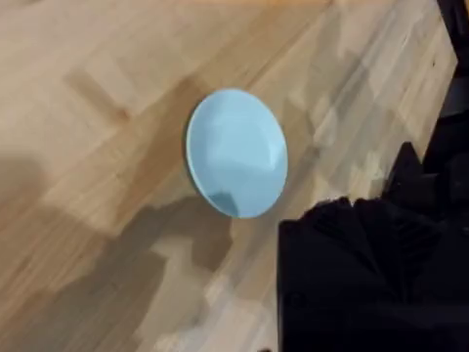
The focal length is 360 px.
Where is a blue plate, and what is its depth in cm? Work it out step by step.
Position in the image: (236, 153)
Edges: (236, 89), (236, 217)
Apparent size = 217 - 89 = 128 px
True size ≈ 11.3 cm
Depth = focal length × true size / apparent size = 360 × 11.3 / 128 = 31.8 cm
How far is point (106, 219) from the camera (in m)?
0.23
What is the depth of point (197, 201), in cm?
28.6
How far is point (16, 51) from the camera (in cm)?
20.8
